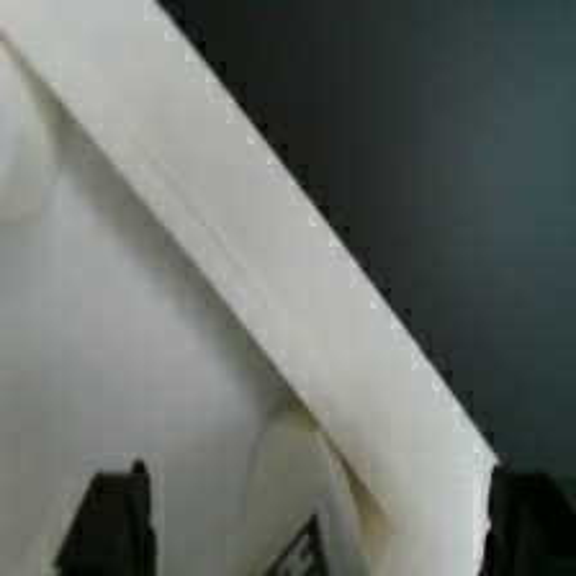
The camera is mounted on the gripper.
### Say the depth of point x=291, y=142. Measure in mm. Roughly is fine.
138 millimeters

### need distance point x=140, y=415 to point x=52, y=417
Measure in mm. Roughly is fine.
28 millimeters

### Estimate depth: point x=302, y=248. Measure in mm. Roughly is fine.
110 millimeters

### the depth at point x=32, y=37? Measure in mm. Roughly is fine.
104 millimeters

